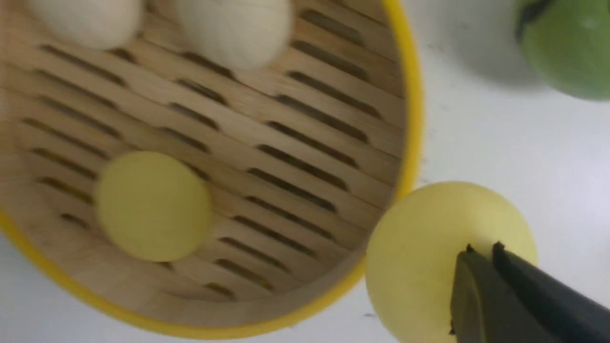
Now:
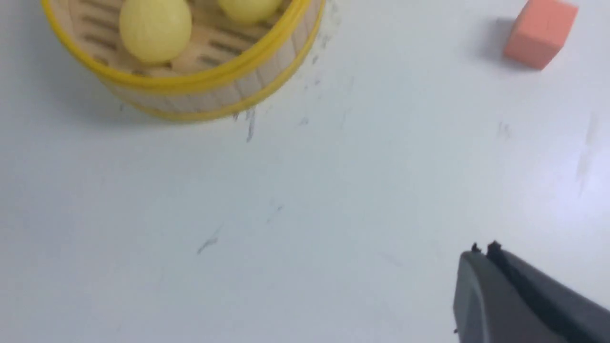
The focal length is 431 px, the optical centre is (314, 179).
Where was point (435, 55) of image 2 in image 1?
[561, 237]
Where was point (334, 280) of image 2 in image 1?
out of view
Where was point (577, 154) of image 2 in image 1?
out of view
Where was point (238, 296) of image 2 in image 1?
out of view
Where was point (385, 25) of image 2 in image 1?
[492, 177]
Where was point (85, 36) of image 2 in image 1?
[19, 185]
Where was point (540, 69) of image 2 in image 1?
out of view
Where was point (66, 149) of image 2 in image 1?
[23, 297]
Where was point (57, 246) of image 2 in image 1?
out of view
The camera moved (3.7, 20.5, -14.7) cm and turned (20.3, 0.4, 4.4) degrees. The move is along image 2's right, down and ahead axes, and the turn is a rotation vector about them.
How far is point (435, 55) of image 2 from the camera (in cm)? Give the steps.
In image 1: (561, 237)
Lens distortion: small
Corrected for the turn = (561, 237) rotated by (-20.3, -0.4, -4.4) degrees = (595, 384)
Shift in y = 384 - 55 = 329 px
Pixels from centre = 384 - 179 = 205 px
Depth = (focal length * move down - pixels from centre * move ahead) / shift = (431 * 20.5 - 205 * (-14.7)) / 329 = (8835.5 - (-3013.5)) / 329 = 11849 / 329 = 36.0 cm
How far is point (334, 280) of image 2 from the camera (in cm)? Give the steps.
In image 1: out of view, so can't triangulate
Estimated depth ~ 32.8 cm
